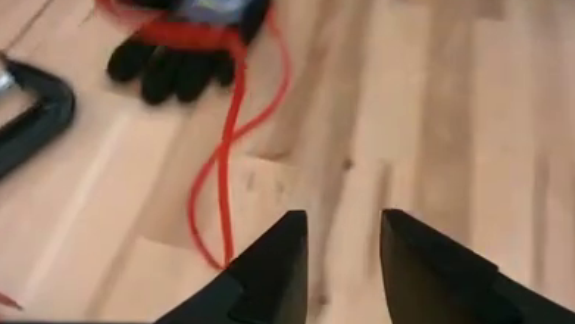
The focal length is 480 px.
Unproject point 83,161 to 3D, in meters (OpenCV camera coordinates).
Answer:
(-0.147, -0.001, 0.343)

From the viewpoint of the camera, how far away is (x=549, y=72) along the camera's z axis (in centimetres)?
42.9

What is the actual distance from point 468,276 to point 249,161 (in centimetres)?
28.7

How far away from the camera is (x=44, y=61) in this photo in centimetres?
39.2

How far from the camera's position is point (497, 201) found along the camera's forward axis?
0.35 m

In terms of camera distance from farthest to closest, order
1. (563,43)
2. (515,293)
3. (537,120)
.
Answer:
(563,43) → (537,120) → (515,293)

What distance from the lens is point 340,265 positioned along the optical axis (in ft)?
1.03

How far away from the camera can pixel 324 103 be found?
390 mm

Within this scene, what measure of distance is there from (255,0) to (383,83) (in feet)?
0.45

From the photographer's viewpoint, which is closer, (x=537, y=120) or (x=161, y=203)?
(x=161, y=203)

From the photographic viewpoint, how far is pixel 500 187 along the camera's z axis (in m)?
0.36

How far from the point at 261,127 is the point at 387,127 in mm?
101

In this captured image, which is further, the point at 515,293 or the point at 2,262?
the point at 2,262

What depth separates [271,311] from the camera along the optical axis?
6.3 centimetres

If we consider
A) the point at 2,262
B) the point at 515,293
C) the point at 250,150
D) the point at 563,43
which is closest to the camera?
the point at 515,293

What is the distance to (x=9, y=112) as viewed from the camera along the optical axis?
0.36 m

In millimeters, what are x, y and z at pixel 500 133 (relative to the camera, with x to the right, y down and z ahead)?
(174, -23, 386)

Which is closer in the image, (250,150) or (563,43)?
(250,150)

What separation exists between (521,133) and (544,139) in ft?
0.06

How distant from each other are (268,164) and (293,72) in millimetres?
95

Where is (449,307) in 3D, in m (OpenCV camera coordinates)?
(0.023, 0.020, 0.067)

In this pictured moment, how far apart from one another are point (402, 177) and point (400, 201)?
0.067 ft

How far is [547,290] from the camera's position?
0.32 meters
